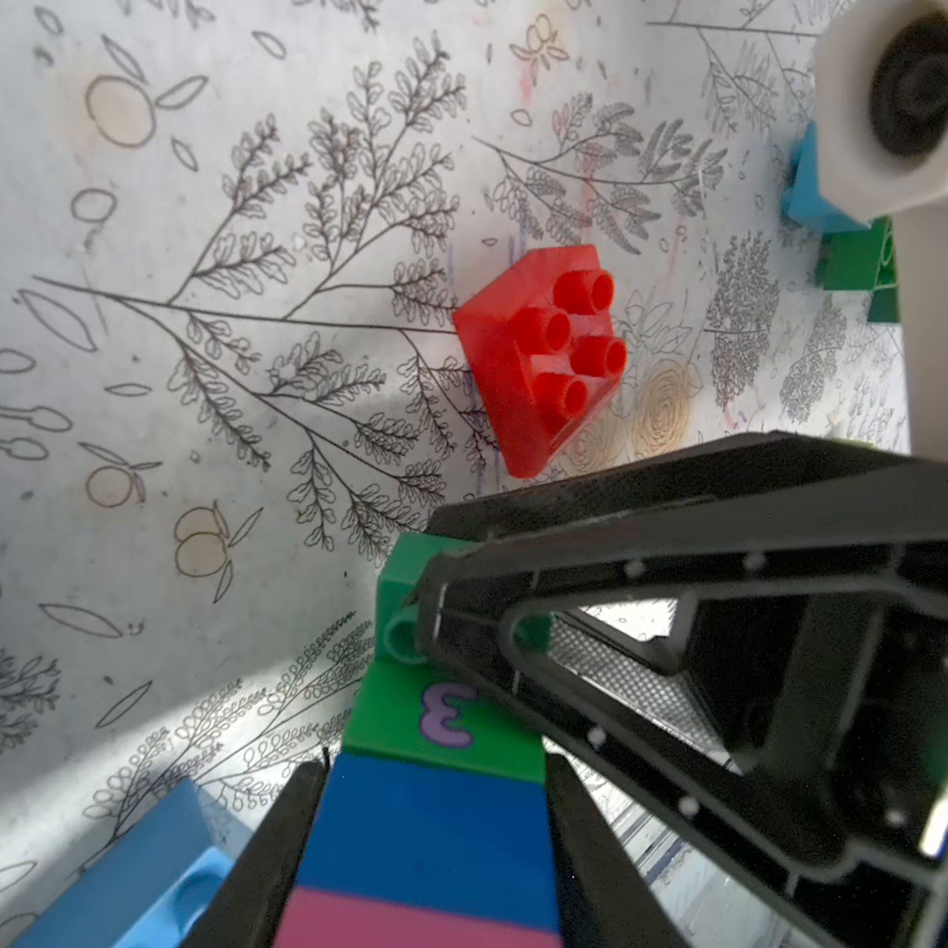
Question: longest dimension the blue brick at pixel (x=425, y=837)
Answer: 3 centimetres end to end.

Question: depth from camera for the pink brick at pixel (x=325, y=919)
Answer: Roughly 6 centimetres.

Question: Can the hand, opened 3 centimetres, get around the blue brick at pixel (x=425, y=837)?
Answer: Yes.

